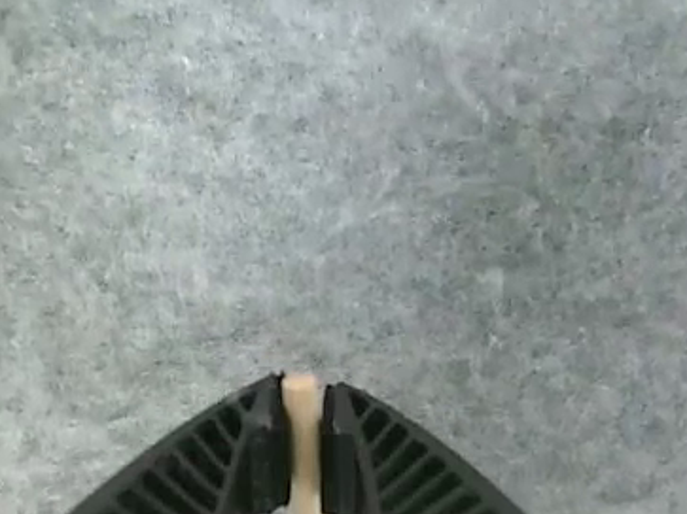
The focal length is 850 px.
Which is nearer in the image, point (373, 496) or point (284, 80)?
point (373, 496)

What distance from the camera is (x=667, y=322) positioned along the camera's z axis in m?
0.24

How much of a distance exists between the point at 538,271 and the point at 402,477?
142 mm

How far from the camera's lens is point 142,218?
241 mm

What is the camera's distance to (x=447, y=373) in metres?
0.24

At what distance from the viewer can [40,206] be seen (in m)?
0.24

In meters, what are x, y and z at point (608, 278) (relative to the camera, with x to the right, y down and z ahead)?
(0.076, 0.006, 0.241)

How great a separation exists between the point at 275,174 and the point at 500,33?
0.254ft

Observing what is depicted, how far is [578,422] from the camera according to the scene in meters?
0.24

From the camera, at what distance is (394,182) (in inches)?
9.55

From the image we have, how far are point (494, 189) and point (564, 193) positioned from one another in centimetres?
2.0

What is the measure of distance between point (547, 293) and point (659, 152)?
0.173 feet

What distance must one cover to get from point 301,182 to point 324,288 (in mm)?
31

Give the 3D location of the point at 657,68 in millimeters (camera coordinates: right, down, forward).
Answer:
(91, -55, 247)

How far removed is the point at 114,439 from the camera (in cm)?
23.5

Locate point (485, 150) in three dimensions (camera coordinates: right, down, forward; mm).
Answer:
(41, -31, 244)

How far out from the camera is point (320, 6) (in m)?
0.25

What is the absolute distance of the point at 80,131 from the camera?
0.799 feet

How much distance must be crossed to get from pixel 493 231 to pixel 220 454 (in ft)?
0.46

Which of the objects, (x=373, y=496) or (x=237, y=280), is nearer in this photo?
(x=373, y=496)

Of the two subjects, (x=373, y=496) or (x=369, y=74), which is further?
(x=369, y=74)
